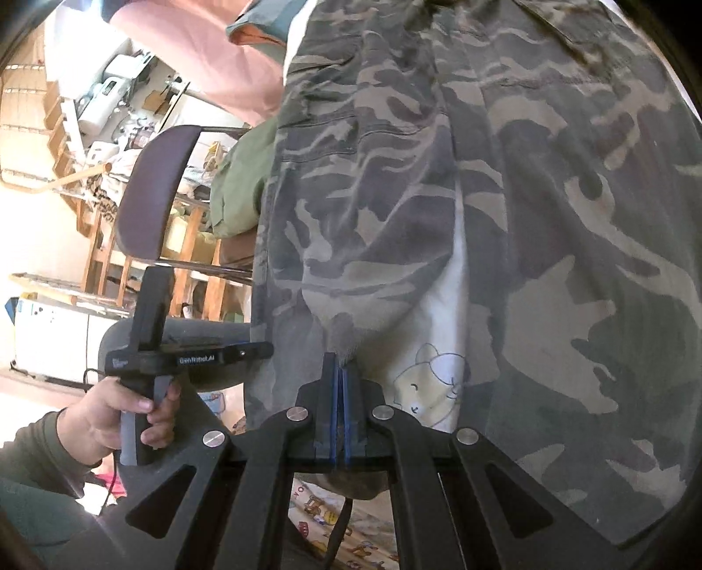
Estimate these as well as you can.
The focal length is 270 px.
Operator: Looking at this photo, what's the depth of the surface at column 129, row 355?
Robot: approx. 16.0cm
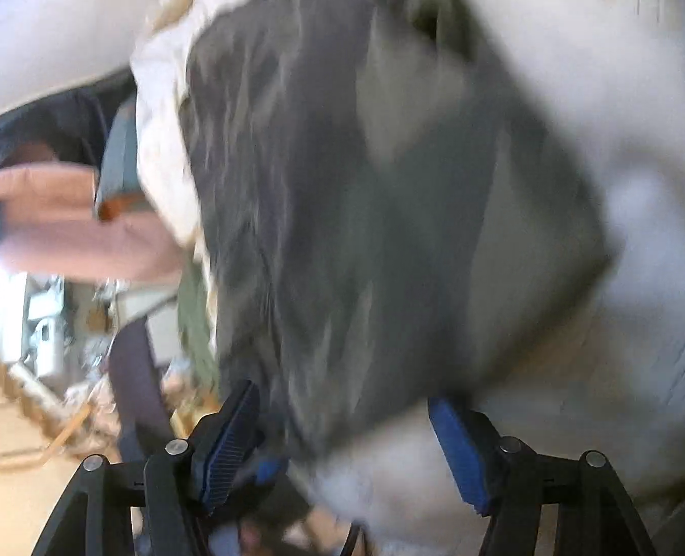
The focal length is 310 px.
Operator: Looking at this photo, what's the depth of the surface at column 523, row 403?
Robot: approx. 10.4cm
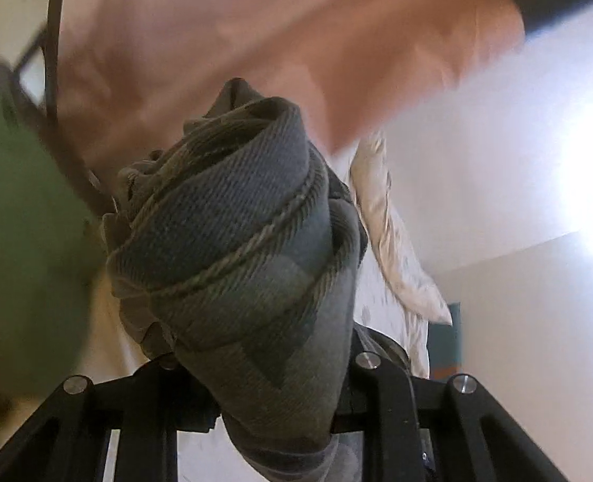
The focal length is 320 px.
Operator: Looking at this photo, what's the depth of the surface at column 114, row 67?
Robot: approx. 44.3cm
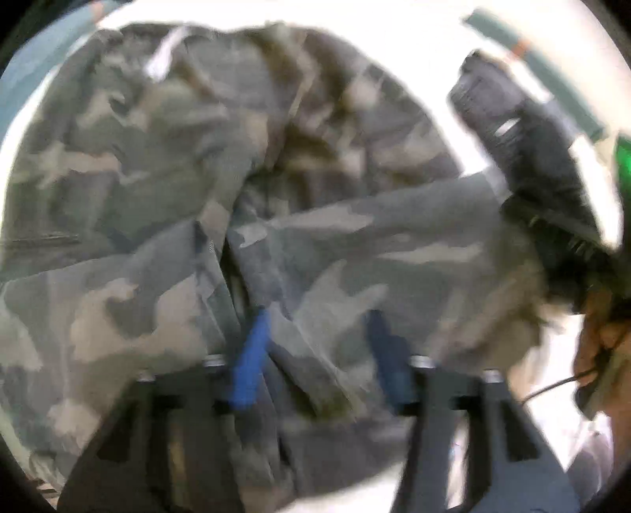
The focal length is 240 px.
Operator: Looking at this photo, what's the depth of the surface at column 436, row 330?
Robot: approx. 16.1cm
